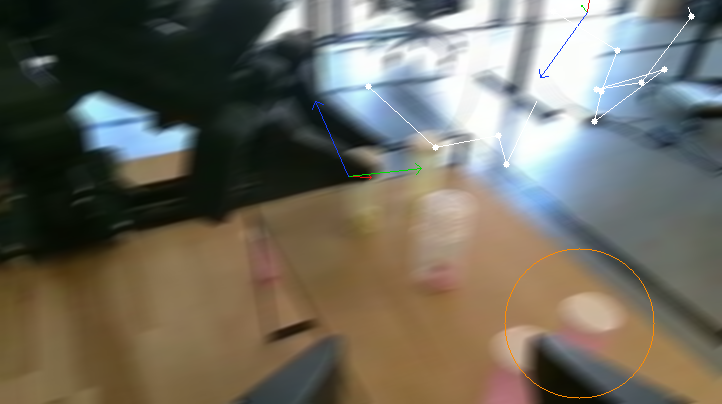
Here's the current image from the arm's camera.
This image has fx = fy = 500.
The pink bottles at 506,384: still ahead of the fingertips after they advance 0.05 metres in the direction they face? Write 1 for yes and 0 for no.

1

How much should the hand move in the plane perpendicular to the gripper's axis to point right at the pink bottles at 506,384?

Right: 0.039 metres and down: 0.074 metres.

